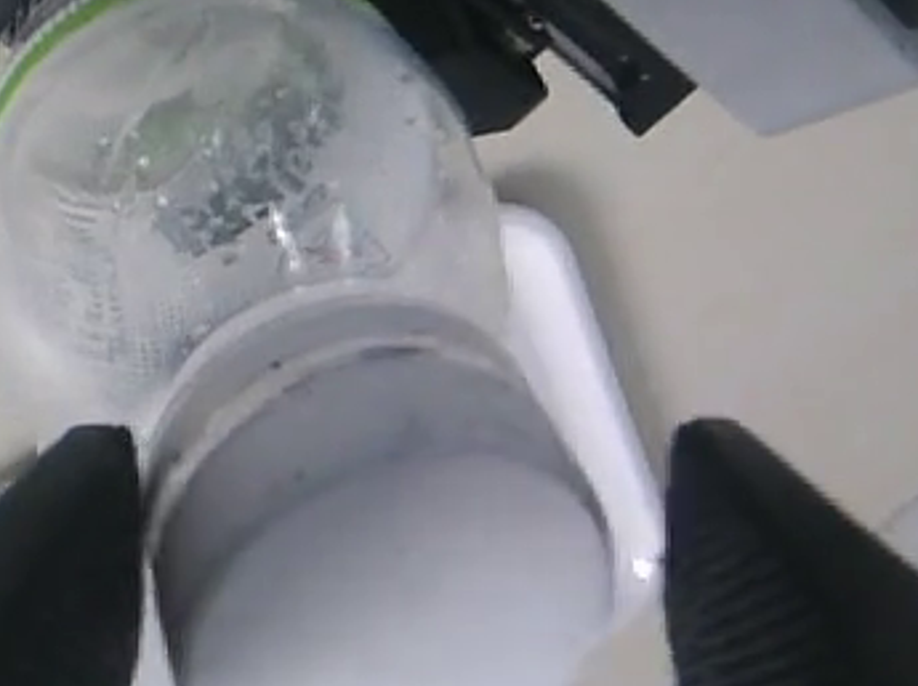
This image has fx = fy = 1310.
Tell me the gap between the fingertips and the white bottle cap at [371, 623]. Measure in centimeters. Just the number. 1.1
